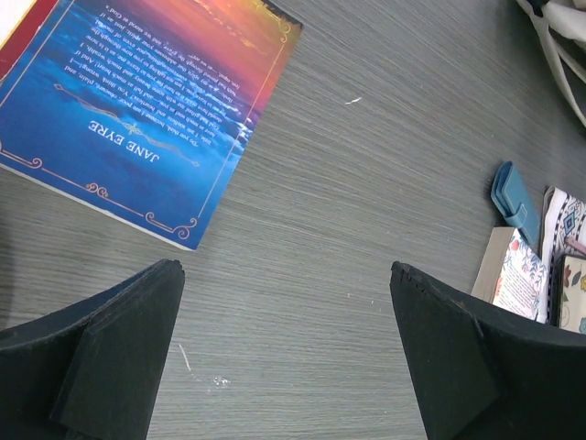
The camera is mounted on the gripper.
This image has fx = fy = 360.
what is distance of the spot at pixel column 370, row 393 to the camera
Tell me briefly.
Roughly 38.2 cm.
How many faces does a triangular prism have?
Five faces
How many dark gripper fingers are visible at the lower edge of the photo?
Two
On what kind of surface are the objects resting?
A grey wood-grain surface
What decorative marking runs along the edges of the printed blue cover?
A thin border line with curled, scroll-like flourishes runs along its edges.
